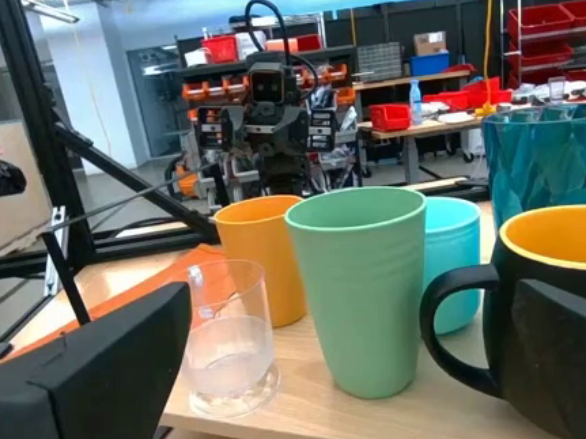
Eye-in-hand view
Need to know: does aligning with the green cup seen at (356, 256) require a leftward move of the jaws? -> No
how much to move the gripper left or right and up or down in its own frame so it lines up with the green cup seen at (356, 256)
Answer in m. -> The gripper should go 0.014 meters to the right and 0.041 meters down.
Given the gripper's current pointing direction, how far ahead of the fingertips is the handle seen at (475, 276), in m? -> Roughly 0.106 meters ahead of the tips.
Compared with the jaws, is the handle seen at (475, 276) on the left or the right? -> It's right for the handle seen at (475, 276).
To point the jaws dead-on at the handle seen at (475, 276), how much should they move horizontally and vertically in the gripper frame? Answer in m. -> The sideways and vertical offset from the gripper's axis to the handle seen at (475, 276) is 0.074 meters to the right and 0.048 meters down.
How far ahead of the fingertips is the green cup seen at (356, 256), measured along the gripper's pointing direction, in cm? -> 11.6 centimeters along the approach axis.
